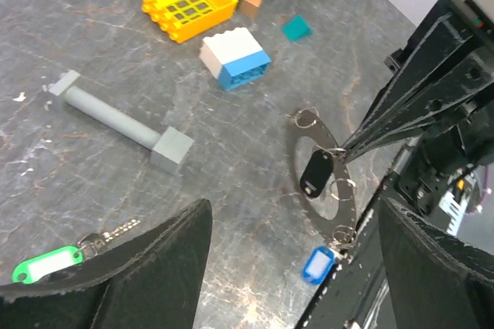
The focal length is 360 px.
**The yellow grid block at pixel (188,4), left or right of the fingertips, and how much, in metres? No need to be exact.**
Left: 0.14 m

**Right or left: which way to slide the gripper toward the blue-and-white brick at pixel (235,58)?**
Left

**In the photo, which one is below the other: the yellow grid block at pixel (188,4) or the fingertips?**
The fingertips

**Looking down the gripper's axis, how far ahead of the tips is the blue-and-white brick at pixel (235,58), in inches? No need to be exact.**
11 in

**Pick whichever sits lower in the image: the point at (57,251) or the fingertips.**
The point at (57,251)

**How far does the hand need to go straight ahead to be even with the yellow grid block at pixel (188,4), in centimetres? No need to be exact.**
38 cm

